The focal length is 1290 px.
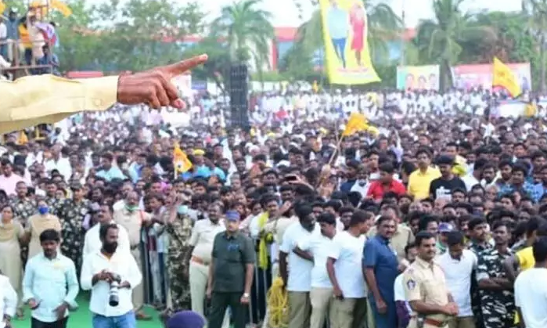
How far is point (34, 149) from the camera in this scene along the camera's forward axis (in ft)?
78.0

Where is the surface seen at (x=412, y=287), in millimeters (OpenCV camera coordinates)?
(1011, 898, 9410)

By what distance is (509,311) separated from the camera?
32.6 ft

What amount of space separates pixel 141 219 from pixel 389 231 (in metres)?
4.31

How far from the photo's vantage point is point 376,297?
10.6 m

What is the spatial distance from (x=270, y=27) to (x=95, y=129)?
26108 millimetres

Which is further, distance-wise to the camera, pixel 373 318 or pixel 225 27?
pixel 225 27

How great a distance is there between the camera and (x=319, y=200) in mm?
11996

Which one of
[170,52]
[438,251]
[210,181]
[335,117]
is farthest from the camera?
[170,52]

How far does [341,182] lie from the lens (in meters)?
15.9

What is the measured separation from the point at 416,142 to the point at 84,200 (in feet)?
29.4

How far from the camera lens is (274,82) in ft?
213

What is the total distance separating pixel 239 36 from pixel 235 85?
2929 centimetres

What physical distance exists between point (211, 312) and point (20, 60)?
13100 millimetres

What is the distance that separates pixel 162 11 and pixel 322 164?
109 ft

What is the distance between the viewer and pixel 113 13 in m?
51.0

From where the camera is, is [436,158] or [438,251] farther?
[436,158]

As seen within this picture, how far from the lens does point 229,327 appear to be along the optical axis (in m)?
13.2

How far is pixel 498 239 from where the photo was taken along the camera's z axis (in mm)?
10150

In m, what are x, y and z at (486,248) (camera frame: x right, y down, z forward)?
(1.66, 0.66, 10.14)

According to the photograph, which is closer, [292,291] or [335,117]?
[292,291]

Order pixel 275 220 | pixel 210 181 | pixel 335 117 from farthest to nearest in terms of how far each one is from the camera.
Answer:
pixel 335 117 → pixel 210 181 → pixel 275 220

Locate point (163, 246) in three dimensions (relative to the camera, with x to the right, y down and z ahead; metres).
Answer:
(-1.21, 0.92, 14.26)
